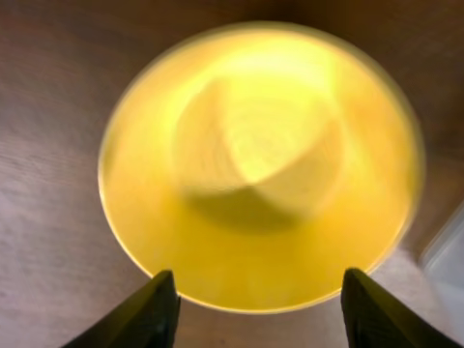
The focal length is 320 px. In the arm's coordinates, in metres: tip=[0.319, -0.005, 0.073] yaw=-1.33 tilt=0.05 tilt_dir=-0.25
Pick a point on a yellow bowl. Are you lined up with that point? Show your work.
Yellow bowl: pixel (260, 160)
Going straight down, the gripper lands at: (258, 178)
Error right in the image: about 0.000 m
Error up in the image: about 0.009 m
Image right, in the arm's axes = (cos(yaw), sin(yaw)) = (cos(-1.33), sin(-1.33)) = (0.238, -0.971)
Image up, in the arm's axes = (-sin(yaw), cos(yaw)) = (0.971, 0.238)
Move = error right * image right + error up * image up = 0.000 * (0.238, -0.971) + 0.009 * (0.971, 0.238) = (0.009, 0.002) m
Goal = tip + move = (0.319, -0.005) + (0.009, 0.002) = (0.328, -0.003) m
Length of the move = sqrt(0.009^2 + 0.002^2) = 0.009 m
Lined up (within 0.02 m)? 0.009 < 0.02, so yes
